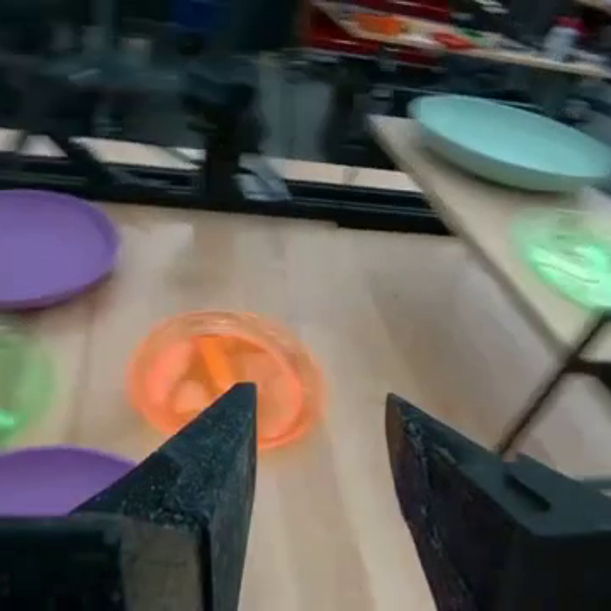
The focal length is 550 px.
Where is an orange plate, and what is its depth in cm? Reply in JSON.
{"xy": [207, 350], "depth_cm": 46.9}
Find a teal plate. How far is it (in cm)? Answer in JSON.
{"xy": [520, 146], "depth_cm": 53.6}
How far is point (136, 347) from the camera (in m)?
0.46
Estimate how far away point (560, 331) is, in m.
0.32
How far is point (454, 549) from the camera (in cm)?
7.5
